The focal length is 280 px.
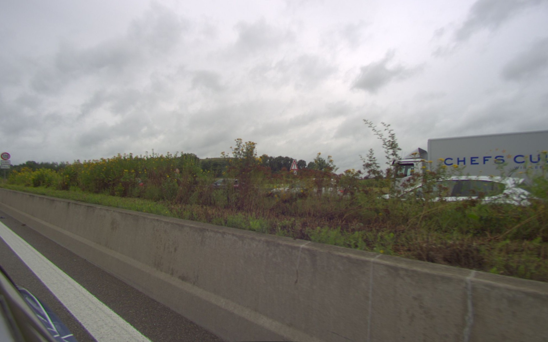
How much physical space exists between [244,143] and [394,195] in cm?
272

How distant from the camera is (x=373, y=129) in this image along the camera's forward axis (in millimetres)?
3536

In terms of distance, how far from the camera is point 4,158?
94.6 feet

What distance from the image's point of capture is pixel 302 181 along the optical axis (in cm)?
479

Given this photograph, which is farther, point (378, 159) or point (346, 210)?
point (346, 210)

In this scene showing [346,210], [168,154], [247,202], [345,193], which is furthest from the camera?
[168,154]

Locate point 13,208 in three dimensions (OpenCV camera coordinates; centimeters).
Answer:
(-945, 139, 1052)

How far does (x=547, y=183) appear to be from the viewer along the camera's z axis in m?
2.65

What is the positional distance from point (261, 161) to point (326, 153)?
1131 mm

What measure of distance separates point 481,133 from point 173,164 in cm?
1247

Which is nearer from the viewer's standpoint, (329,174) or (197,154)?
(329,174)

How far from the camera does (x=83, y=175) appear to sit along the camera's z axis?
426 inches

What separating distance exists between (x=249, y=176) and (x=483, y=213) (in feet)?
10.9

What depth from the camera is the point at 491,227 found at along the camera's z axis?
293 centimetres

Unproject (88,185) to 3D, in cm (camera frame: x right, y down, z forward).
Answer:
(-656, 55, 1033)

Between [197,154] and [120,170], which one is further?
[120,170]

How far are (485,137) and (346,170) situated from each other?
1137 cm

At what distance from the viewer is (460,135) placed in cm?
1253

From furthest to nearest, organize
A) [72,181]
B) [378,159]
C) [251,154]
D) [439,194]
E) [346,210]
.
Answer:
[72,181]
[251,154]
[346,210]
[378,159]
[439,194]

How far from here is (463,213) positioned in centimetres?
308

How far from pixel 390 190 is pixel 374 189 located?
0.59 feet

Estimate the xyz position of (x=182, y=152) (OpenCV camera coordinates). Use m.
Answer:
(-2.31, -0.46, 7.54)

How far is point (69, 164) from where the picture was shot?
1261 centimetres
